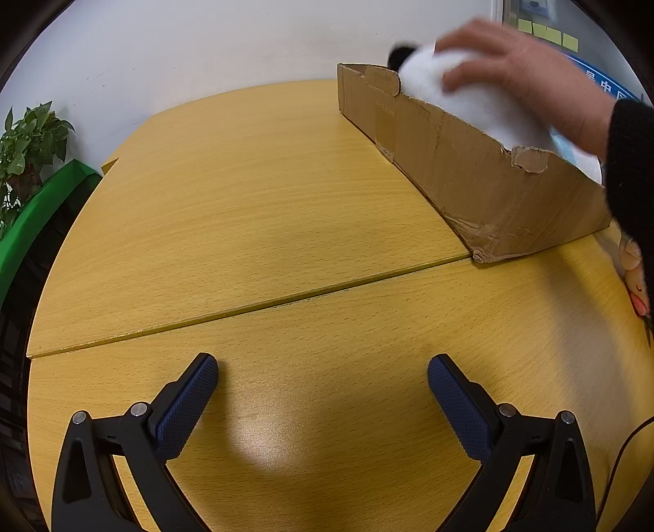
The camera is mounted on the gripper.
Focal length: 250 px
I need to know which is nearer the camera, the surface at x=310, y=355 or the surface at x=228, y=160.
the surface at x=310, y=355
I need to know which is nearer the camera, the surface at x=318, y=299 or the surface at x=376, y=432.
the surface at x=376, y=432
I need to know which is nearer the camera, the surface at x=425, y=475 or the surface at x=444, y=320.
the surface at x=425, y=475
how far is the surface at x=228, y=160 from the surface at x=425, y=475 in real life
Roughly is fine.
12 in
depth from camera for the surface at x=295, y=67
Roughly is fine.
22 in
